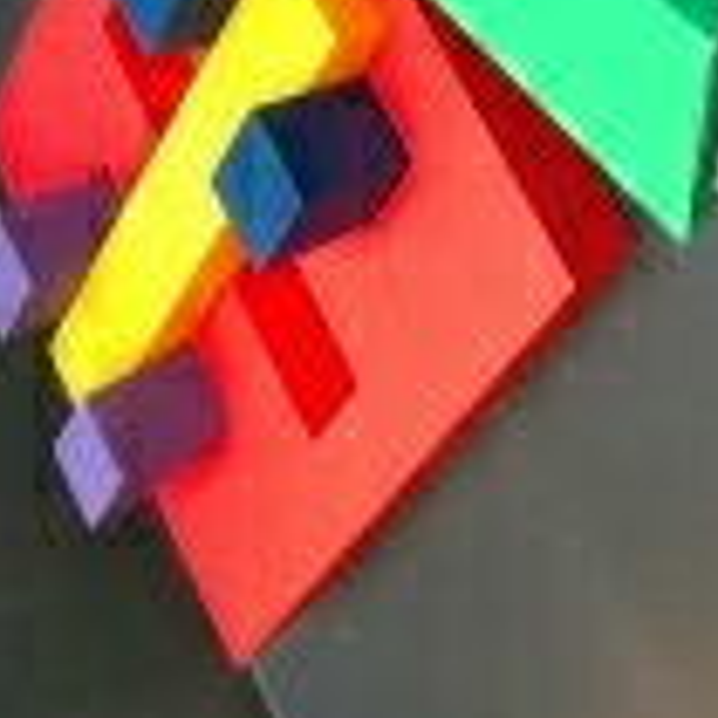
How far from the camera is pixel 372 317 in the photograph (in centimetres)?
40.9

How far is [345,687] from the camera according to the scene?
54.1 centimetres

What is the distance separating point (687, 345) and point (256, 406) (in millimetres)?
178

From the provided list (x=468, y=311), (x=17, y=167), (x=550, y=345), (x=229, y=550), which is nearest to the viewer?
(x=468, y=311)

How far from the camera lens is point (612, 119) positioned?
142mm

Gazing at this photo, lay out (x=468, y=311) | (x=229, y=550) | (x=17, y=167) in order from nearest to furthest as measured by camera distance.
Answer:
(x=468, y=311) < (x=229, y=550) < (x=17, y=167)

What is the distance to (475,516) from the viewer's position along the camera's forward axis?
0.467m

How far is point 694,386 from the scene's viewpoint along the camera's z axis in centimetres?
38.8

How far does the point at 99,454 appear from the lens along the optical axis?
1.438ft

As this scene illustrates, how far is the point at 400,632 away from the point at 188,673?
124 millimetres

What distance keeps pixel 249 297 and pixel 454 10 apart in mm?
302

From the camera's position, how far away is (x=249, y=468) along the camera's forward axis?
469mm

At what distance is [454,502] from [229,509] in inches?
3.82

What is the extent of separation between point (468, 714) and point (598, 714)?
6.7 cm

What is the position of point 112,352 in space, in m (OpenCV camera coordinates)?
(-0.101, -0.003, 0.465)

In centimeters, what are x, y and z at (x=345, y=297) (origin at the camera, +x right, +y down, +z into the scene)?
(-0.5, -1.8, 41.5)

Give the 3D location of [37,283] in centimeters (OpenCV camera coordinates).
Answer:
(-12.7, -2.4, 44.8)

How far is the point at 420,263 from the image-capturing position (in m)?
0.389

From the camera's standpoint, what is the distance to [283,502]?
46.1 centimetres

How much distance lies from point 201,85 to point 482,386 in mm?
132

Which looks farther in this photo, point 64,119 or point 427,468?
point 64,119

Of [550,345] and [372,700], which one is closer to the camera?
[550,345]

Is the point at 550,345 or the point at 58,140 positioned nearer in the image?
the point at 550,345
